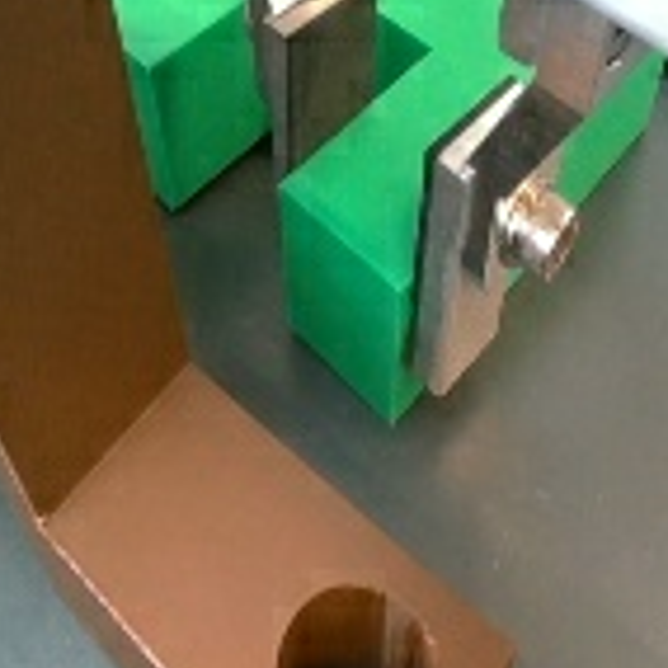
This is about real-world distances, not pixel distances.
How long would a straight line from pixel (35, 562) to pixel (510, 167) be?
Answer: 0.100 m
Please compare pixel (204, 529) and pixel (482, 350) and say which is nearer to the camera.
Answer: pixel (204, 529)
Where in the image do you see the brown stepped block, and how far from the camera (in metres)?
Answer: (82, 336), 0.098 m
